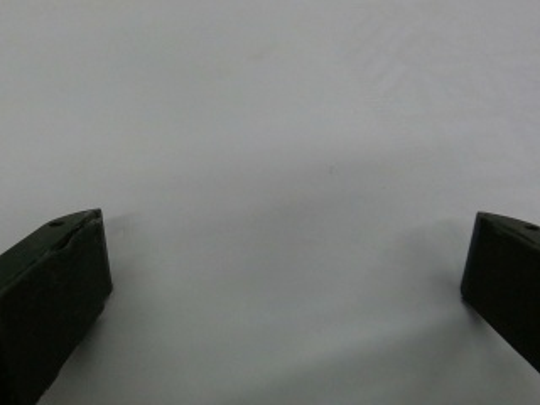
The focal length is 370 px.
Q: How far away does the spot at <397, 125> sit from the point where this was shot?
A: Around 129 millimeters.
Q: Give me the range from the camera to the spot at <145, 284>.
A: Around 103 millimeters.
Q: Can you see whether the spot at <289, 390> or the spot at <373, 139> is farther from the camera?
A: The spot at <373, 139>.
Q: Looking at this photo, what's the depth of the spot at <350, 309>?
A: Around 102 millimeters.
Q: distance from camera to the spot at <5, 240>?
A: Around 107 millimeters.
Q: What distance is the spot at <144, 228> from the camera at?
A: Around 110 millimeters.
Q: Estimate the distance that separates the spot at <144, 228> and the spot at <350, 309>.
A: Around 65 millimeters.
